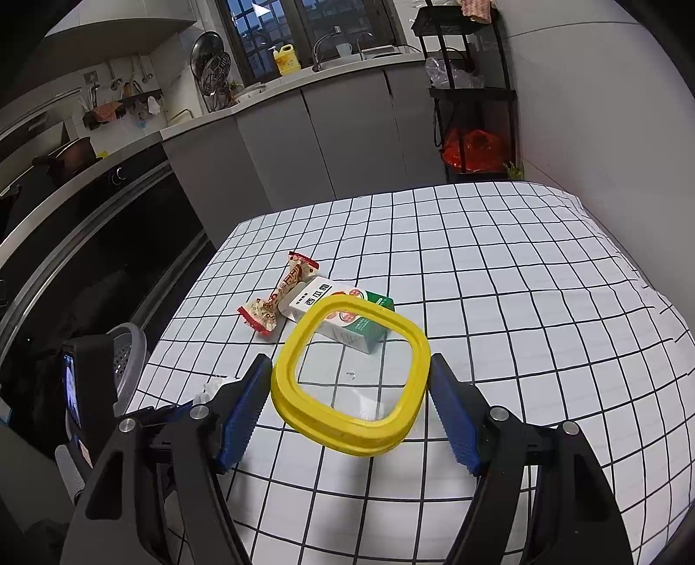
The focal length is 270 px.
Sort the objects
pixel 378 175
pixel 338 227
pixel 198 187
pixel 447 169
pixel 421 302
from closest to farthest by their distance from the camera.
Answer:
pixel 421 302 → pixel 338 227 → pixel 198 187 → pixel 447 169 → pixel 378 175

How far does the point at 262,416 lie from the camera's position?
0.220m

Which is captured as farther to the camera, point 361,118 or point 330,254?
point 361,118

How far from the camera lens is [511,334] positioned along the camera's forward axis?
0.696 feet

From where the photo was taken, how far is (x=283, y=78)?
1248 millimetres

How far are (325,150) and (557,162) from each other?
94.7 cm

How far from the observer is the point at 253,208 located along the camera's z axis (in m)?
1.155

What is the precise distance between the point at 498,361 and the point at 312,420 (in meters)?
0.177

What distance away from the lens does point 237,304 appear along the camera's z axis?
357 mm

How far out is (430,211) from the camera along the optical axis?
1.324 feet

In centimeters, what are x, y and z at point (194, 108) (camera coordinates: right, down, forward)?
(-89.4, -109.0, 105.3)

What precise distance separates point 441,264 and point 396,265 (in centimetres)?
5.7

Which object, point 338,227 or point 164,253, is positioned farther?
point 164,253

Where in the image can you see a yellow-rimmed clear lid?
(352, 378)

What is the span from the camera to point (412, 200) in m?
0.441

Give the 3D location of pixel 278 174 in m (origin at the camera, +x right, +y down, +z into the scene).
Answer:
(-0.349, -0.604, 1.183)

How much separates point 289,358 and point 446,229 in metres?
0.322

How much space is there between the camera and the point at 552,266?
252 mm
